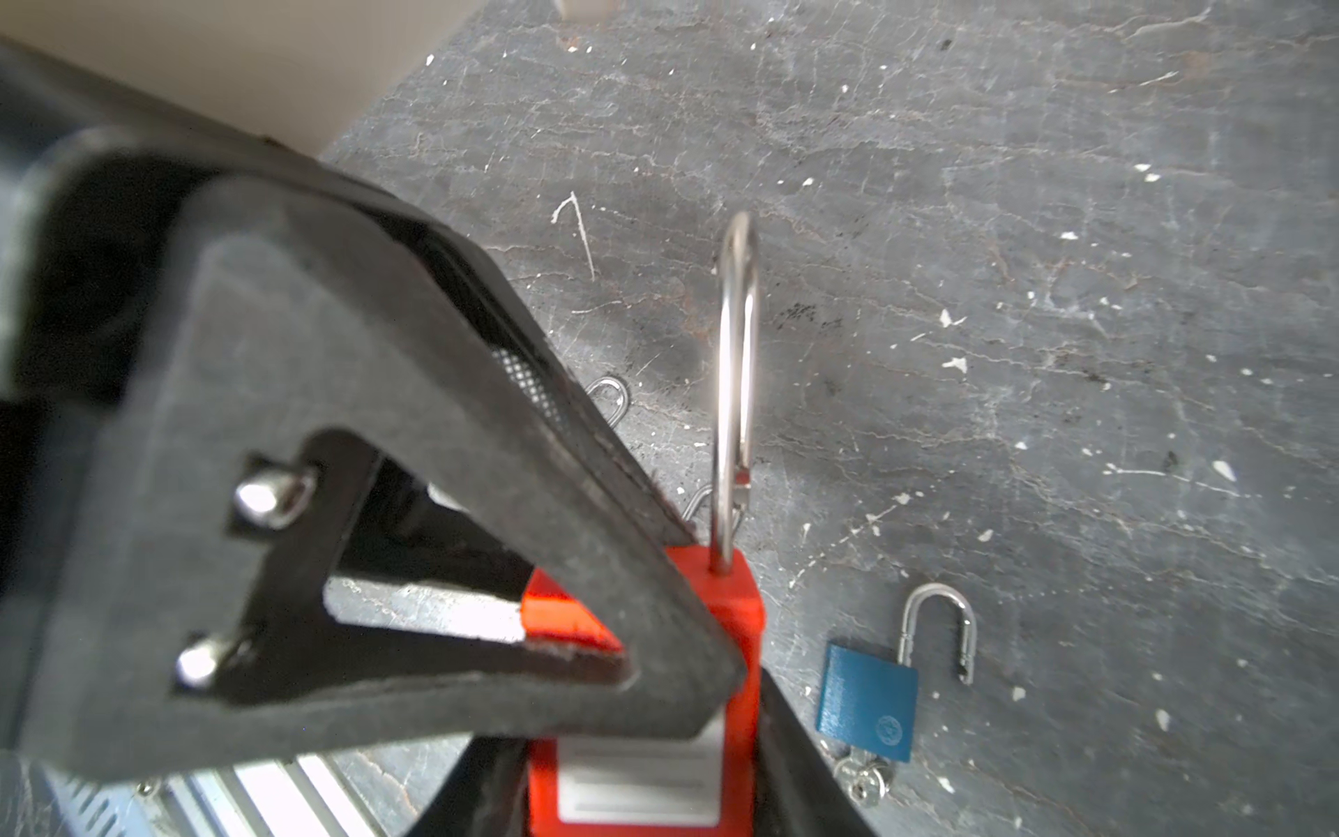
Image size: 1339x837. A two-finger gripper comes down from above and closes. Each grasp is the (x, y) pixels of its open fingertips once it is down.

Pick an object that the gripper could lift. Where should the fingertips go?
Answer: [[795, 673], [935, 720]]

